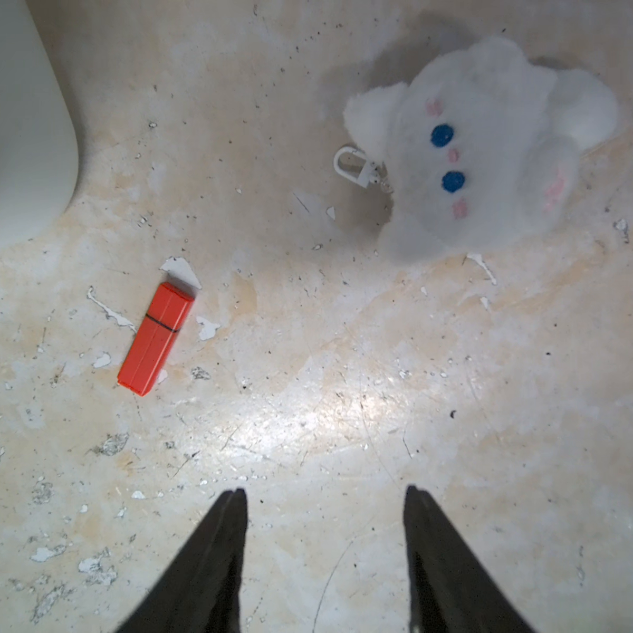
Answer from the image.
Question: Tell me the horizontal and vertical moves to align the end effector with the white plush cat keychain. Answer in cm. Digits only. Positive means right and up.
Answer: 5.6, 7.7

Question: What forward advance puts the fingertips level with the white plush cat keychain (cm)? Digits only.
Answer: 6.6

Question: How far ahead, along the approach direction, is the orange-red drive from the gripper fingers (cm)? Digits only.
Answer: 8.6

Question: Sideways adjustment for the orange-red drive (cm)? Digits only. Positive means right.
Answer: -7.5

